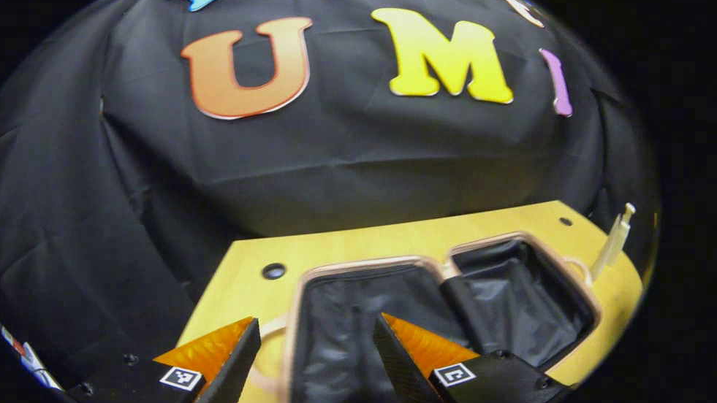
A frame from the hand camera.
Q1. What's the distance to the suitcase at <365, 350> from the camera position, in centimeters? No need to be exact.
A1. 21

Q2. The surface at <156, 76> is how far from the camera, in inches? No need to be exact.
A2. 12

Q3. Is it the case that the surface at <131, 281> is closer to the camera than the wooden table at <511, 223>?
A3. yes

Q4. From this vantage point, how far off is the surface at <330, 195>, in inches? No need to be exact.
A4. 20

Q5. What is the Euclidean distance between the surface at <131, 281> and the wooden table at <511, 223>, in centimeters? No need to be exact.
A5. 101

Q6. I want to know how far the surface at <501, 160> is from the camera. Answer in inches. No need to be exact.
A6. 22

